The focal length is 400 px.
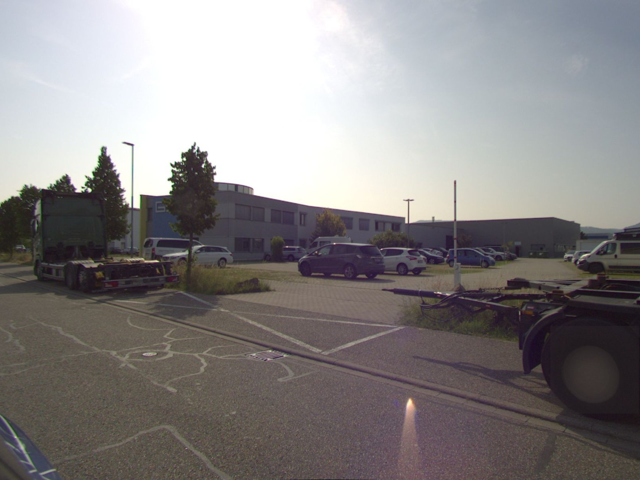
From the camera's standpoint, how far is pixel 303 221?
5260 cm

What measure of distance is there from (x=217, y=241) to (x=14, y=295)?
26697 mm

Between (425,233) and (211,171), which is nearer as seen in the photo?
(211,171)

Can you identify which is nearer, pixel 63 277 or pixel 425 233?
pixel 63 277

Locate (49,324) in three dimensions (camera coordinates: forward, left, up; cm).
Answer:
(812, 538, -163)

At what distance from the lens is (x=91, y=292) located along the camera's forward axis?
13072 mm

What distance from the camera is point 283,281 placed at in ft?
55.3

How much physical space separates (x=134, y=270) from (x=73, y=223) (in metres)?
5.91

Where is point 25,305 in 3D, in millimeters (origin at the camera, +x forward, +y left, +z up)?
(10853, 7815, -1695)

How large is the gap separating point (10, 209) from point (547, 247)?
3238 inches

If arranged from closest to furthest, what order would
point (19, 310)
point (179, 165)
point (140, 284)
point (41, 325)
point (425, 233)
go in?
1. point (41, 325)
2. point (19, 310)
3. point (140, 284)
4. point (179, 165)
5. point (425, 233)

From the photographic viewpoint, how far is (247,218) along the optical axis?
42.5 metres

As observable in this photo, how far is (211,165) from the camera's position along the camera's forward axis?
50.8 ft

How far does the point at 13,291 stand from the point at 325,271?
11980 mm

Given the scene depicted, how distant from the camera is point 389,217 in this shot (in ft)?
220

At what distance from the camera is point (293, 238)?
49964 millimetres

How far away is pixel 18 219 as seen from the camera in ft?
123

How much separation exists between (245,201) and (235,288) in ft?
98.6

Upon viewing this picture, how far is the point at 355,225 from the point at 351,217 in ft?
5.05

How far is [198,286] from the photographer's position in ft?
44.9

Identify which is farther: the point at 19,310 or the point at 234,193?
the point at 234,193

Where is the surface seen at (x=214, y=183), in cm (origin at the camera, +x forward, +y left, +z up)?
(1591, 415, 216)

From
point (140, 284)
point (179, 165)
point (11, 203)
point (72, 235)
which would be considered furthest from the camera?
point (11, 203)
